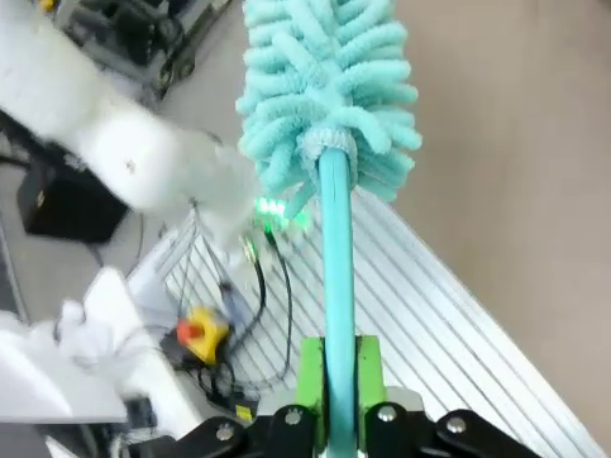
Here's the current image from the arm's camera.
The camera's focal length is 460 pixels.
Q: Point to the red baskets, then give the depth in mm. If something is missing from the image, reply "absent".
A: absent
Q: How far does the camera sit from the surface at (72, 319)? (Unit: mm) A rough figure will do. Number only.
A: 946
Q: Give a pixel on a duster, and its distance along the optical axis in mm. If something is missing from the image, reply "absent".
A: (323, 56), 142 mm
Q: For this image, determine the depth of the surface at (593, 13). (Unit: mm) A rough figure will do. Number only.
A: 471
